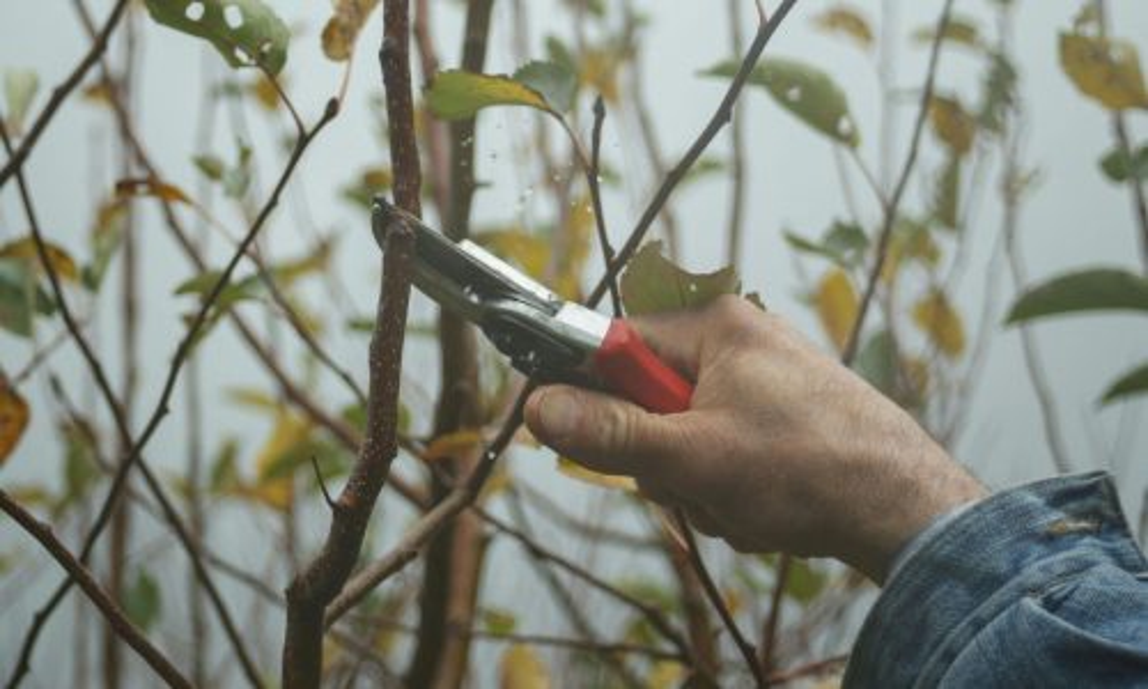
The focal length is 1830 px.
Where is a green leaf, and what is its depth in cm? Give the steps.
Location: (802, 95)
Endpoints: (722, 63), (859, 136)
Apparent size = √((859 - 722)² + (136 - 63)²) = 155 px
Actual size ≈ 6.1 cm
Distance from the camera = focal length · actual size / apparent size = 1830 · 6.1 / 155 = 72.0 cm
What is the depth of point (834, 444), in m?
0.579
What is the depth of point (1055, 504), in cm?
59.5
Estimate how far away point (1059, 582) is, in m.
0.558
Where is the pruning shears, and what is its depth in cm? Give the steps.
Location: (536, 320)
Endpoints: (373, 223), (687, 407)
Apparent size = √((687 - 373)² + (407 - 223)²) = 364 px
Actual size ≈ 11.4 cm
Distance from the camera = focal length · actual size / apparent size = 1830 · 11.4 / 364 = 57.3 cm
